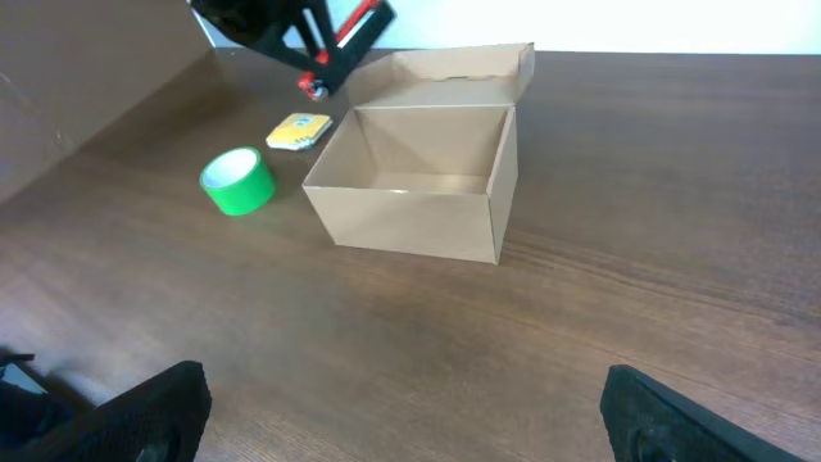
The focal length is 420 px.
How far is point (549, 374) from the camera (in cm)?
34.5
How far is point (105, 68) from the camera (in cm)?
87.2
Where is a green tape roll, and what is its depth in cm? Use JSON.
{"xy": [237, 184], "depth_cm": 54.9}
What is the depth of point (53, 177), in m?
0.801
